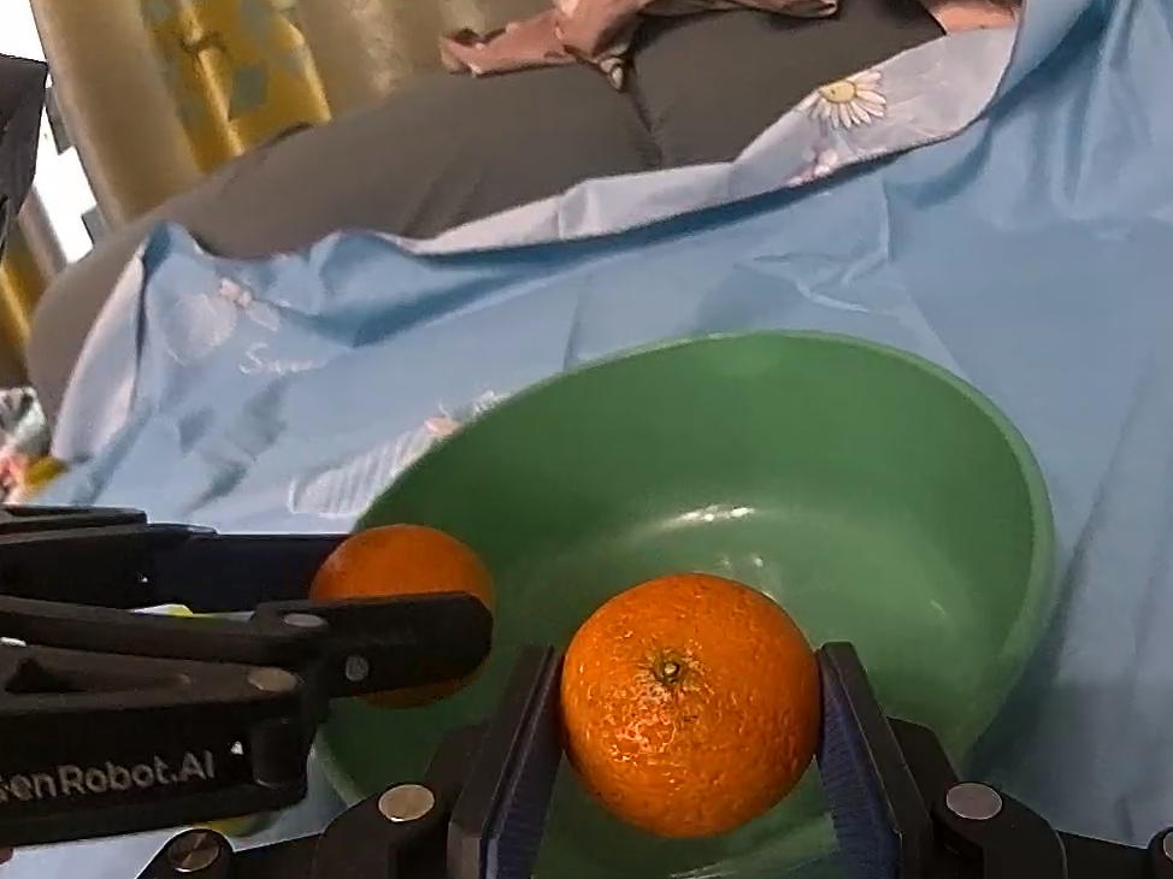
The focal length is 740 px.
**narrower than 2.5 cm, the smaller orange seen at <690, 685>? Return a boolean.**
False

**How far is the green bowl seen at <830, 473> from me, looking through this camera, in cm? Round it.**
27 cm.

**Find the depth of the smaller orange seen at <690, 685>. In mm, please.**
100 mm.

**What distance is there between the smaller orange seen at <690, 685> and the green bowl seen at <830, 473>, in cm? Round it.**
18 cm.

